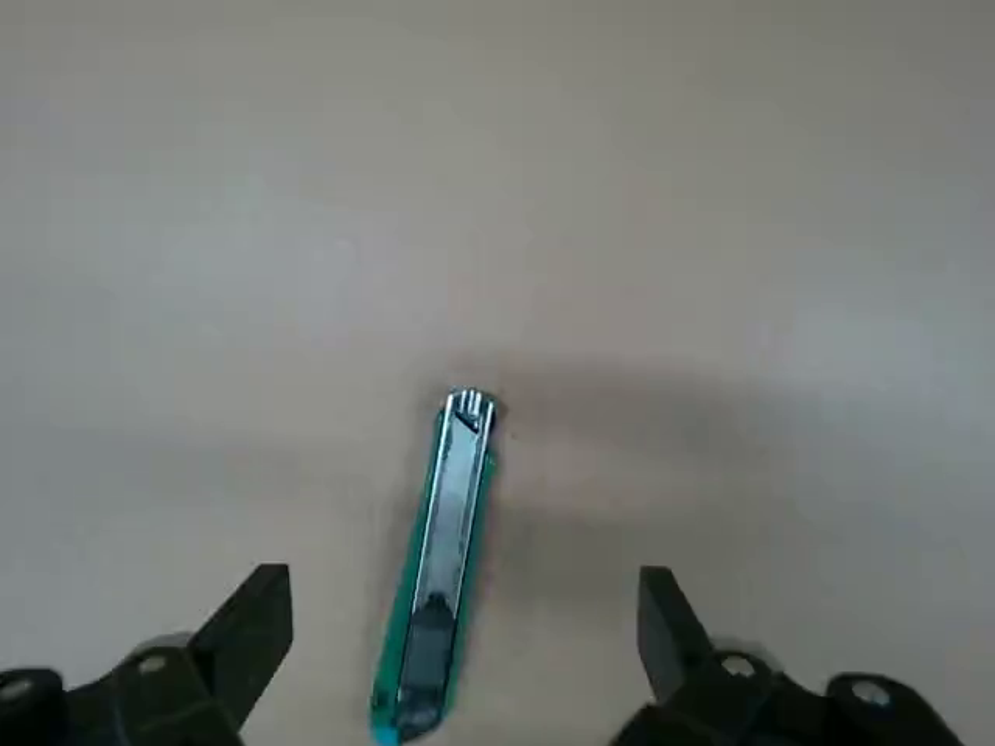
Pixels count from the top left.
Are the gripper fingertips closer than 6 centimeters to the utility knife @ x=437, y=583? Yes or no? no
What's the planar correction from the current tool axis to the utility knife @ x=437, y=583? left by 2.3 centimeters, down by 5.8 centimeters
